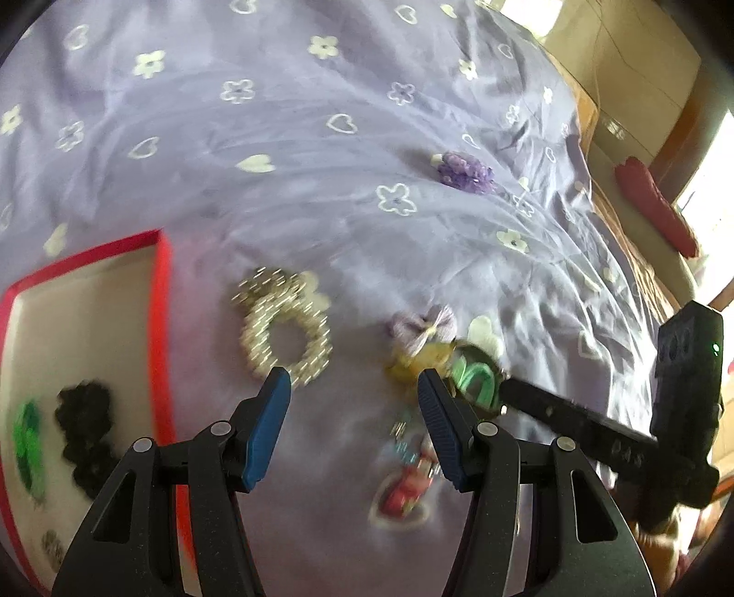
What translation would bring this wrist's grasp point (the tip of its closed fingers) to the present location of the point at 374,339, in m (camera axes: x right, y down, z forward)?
(0.014, -0.010, 0.059)

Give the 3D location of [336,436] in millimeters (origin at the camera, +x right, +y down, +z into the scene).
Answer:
(-10, 78, 152)

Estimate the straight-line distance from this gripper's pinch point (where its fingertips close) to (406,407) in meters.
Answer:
0.06

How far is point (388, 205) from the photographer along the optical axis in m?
0.26

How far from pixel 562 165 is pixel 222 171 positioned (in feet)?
2.28

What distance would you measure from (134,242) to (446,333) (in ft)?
0.77

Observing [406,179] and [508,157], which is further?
[508,157]

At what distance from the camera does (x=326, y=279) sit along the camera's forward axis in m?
0.20

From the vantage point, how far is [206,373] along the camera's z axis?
15.4cm

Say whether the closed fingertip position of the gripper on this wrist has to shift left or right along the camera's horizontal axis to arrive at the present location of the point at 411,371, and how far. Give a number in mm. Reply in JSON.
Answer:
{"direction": "right", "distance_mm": 35}

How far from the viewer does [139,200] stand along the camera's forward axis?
0.20 meters

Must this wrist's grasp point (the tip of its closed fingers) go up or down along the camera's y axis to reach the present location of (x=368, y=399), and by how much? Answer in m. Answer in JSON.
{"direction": "down", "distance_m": 0.025}

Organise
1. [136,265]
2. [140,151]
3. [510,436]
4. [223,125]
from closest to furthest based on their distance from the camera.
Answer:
[510,436]
[136,265]
[140,151]
[223,125]

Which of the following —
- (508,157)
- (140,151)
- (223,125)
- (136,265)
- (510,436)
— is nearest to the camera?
(510,436)

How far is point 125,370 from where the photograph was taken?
0.14 meters

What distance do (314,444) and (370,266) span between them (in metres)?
0.13

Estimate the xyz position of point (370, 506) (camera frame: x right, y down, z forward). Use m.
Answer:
(0.010, 0.116, 0.131)

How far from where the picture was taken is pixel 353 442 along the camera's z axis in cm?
15.2

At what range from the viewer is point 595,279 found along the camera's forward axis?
0.30m

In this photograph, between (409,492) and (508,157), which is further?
(508,157)

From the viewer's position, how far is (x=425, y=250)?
0.774ft

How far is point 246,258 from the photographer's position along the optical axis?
0.20 metres

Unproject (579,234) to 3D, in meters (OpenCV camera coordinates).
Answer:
(0.479, -0.143, 0.447)

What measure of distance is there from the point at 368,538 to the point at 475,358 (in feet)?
0.47

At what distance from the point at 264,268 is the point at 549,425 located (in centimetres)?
21.5

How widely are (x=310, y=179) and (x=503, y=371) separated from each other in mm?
235

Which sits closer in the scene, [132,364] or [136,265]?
[132,364]
